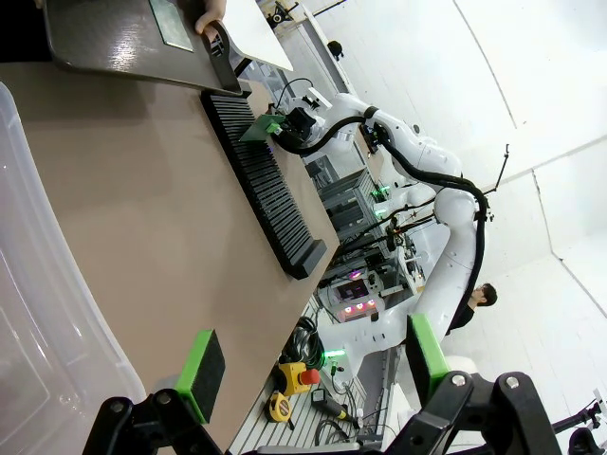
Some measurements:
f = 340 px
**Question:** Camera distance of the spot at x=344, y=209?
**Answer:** 283.2 centimetres.

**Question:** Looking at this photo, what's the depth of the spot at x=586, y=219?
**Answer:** 354.3 centimetres.

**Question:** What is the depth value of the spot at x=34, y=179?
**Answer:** 21.4 centimetres.

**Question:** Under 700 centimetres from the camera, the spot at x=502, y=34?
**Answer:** Yep.

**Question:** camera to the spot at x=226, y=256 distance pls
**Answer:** 58.1 centimetres.

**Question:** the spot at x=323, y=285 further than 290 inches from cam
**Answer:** Nope.

